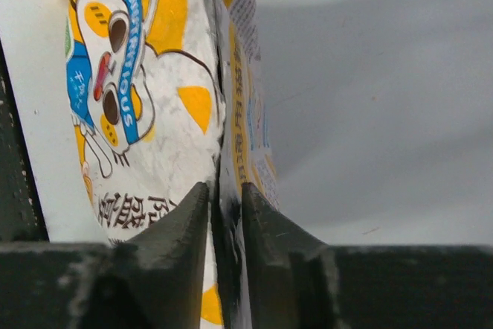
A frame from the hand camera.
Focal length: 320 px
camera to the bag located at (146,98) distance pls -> ~16.9 cm
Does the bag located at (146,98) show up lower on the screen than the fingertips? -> no
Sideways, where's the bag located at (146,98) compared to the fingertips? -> left: 4.1 cm
